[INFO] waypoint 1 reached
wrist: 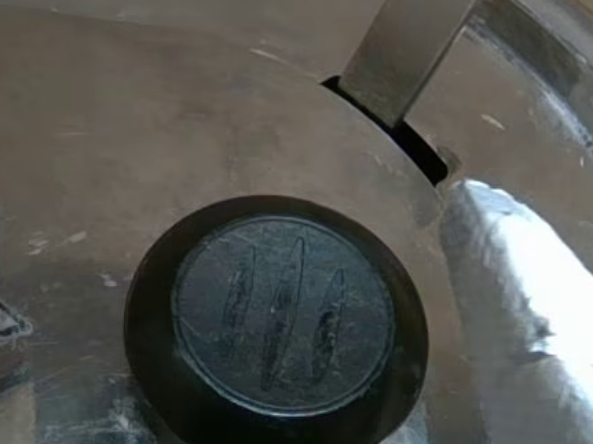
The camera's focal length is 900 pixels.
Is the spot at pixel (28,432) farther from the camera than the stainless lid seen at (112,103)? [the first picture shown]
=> no
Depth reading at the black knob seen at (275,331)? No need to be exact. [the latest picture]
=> about 12 centimeters
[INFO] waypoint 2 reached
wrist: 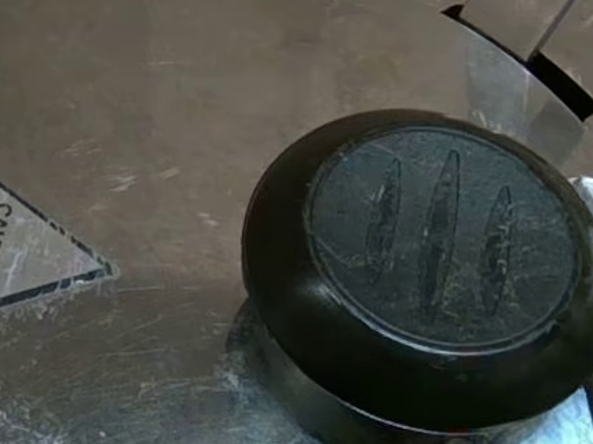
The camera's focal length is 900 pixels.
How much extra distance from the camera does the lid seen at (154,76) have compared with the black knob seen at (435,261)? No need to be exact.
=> about 4 centimeters
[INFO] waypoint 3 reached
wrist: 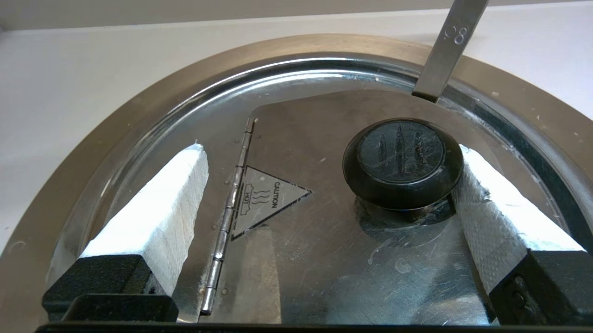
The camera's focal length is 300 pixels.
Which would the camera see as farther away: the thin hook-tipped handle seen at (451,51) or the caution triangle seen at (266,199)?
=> the thin hook-tipped handle
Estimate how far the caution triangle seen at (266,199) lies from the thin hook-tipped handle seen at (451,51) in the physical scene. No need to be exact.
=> about 13 centimeters
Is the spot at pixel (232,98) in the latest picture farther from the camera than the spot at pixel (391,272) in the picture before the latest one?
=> yes
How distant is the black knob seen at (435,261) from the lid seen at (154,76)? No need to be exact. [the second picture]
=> about 7 centimeters
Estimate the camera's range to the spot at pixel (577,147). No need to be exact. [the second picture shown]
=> about 16 centimeters
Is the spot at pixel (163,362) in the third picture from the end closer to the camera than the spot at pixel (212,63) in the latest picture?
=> yes
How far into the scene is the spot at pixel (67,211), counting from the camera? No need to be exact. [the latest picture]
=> about 15 centimeters
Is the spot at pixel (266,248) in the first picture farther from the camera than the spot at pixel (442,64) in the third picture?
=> no
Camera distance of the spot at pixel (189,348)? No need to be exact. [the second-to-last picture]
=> about 12 centimeters
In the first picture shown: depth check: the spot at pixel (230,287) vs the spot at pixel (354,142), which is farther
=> the spot at pixel (354,142)
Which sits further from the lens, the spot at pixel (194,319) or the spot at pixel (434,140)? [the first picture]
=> the spot at pixel (434,140)
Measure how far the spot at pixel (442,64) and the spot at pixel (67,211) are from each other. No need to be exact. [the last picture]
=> about 21 centimeters
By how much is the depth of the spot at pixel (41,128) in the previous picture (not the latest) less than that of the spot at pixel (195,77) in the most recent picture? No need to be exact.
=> 6 centimeters
